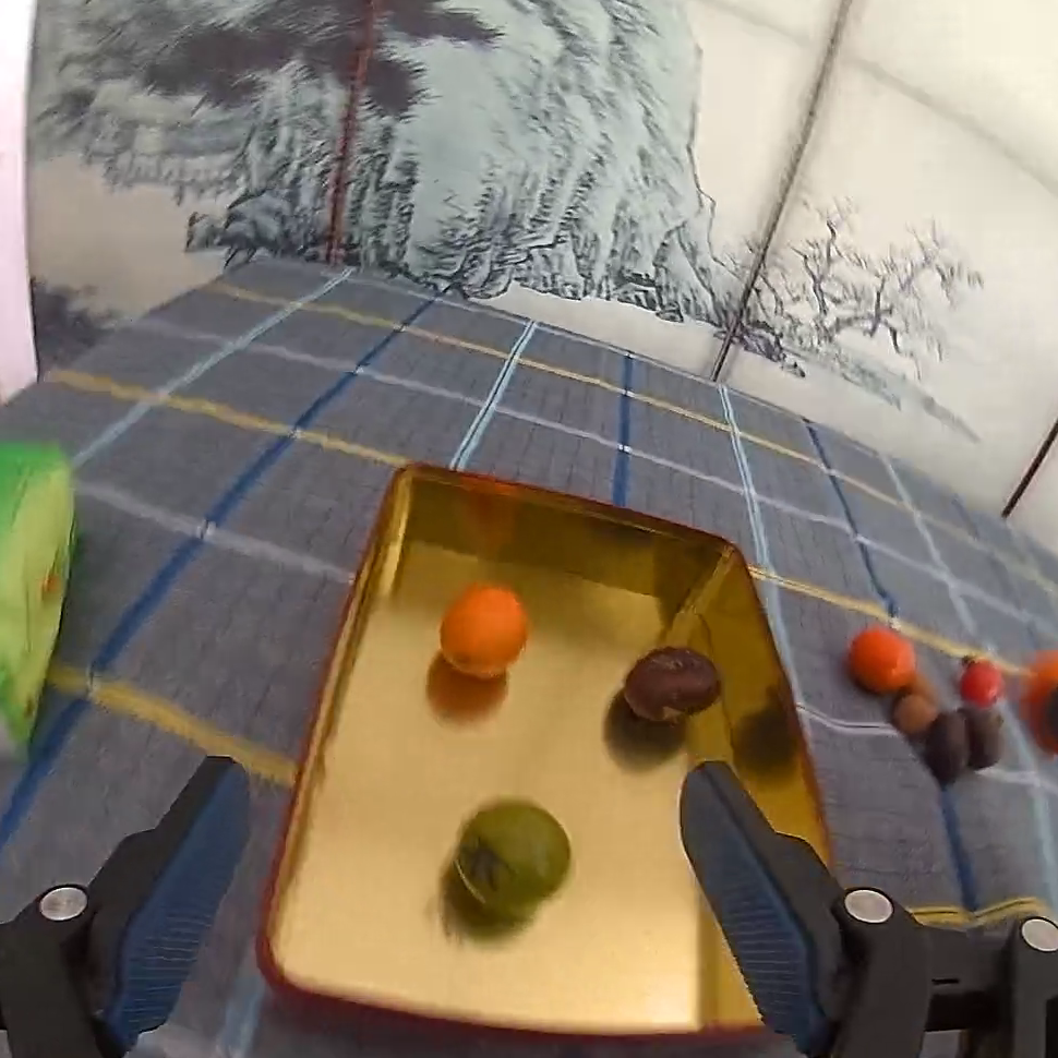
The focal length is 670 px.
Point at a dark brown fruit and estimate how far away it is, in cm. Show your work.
Pixel: (670, 686)
Opposite edges: (632, 720), (705, 655)
Span in pixels = sqrt((705 - 632)^2 + (720 - 655)^2) = 98 px
Real span: about 4.2 cm
Depth = focal length * real span / span in pixels = 670 * 4.2 / 98 = 28.7 cm
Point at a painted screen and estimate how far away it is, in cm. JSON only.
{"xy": [570, 122], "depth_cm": 59.6}
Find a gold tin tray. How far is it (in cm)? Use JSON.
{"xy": [353, 698], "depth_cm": 26.4}
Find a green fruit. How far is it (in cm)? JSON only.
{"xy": [509, 862], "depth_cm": 19.2}
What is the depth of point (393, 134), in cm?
62.8
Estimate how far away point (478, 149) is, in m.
0.631
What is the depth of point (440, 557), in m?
0.335
